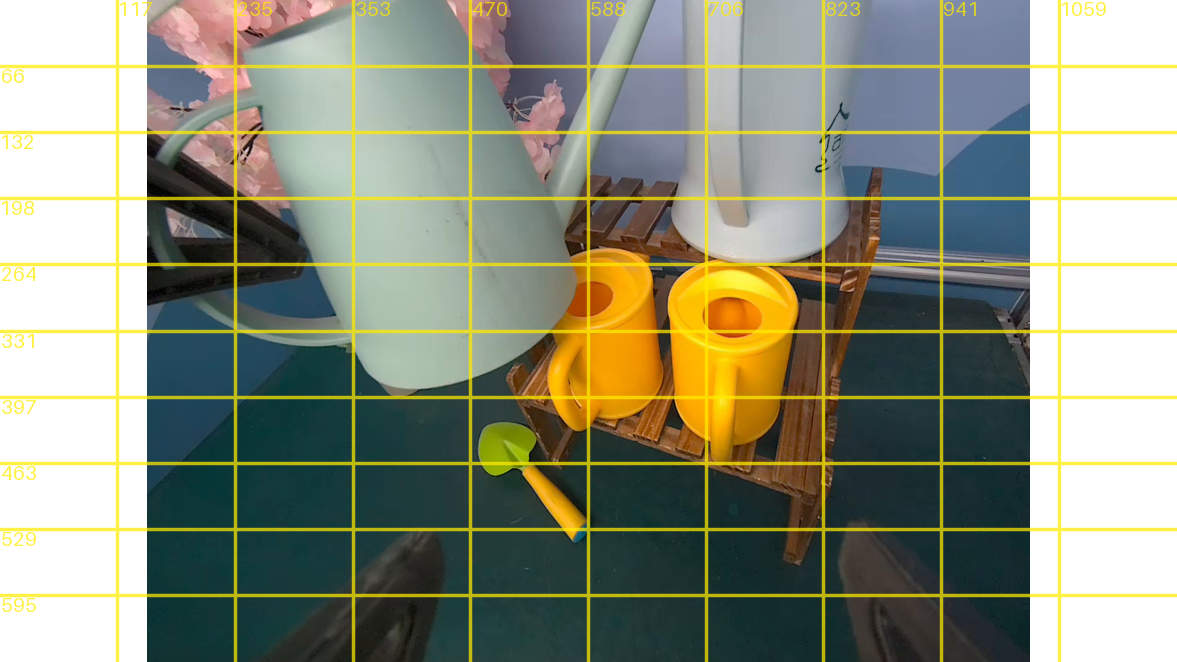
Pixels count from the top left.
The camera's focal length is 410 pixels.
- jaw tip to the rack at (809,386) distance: 339 mm
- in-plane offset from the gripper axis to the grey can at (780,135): Right: 99 mm / up: 72 mm
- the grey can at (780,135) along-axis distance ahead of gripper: 225 mm
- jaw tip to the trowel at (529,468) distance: 445 mm
